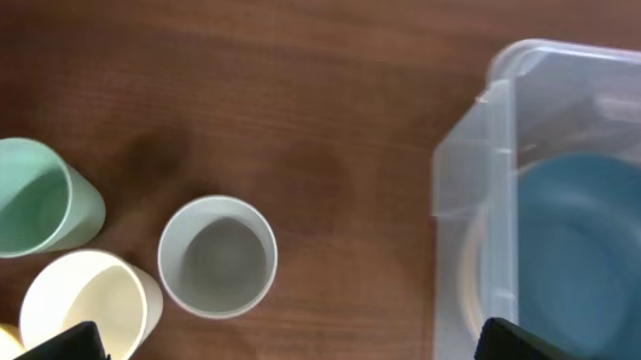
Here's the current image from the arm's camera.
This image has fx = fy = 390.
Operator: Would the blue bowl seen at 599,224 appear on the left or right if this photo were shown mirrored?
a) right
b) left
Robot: b
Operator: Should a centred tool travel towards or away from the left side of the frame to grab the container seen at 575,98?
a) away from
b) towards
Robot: a
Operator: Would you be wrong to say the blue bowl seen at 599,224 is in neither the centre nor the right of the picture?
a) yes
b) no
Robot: a
